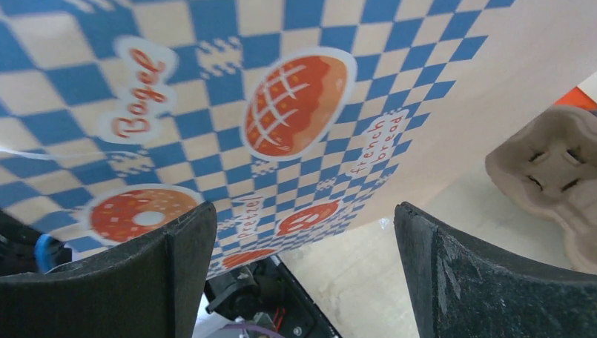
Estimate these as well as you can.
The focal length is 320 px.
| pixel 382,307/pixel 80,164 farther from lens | Pixel 382,307. |
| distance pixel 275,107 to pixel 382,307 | 42.7 cm. |
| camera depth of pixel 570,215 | 29.1 cm. |
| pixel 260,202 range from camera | 17.3 cm. |
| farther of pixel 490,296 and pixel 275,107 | Pixel 275,107. |
